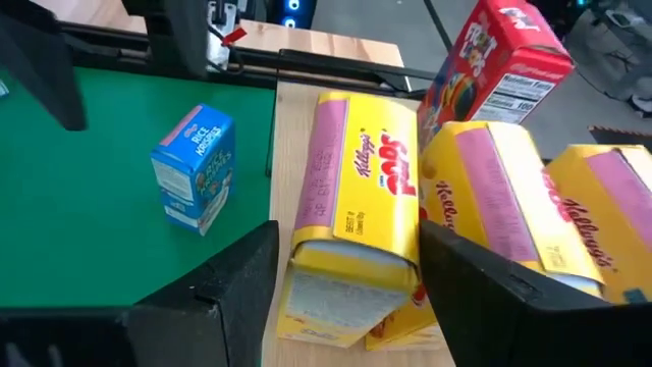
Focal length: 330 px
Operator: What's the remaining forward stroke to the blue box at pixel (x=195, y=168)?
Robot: 16.0 centimeters.
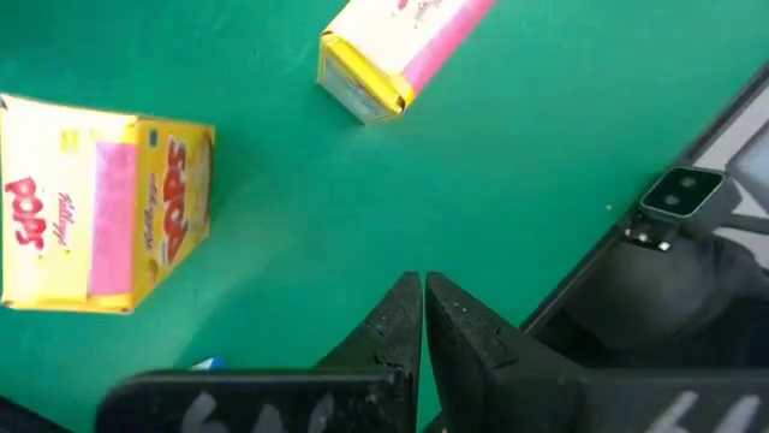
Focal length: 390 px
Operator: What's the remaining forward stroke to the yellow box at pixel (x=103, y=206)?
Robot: 2.7 centimeters.
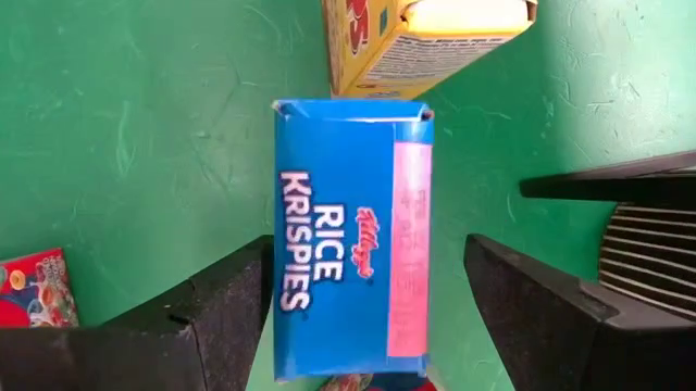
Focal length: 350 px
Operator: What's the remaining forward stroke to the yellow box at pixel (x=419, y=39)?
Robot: 1.0 centimeters.
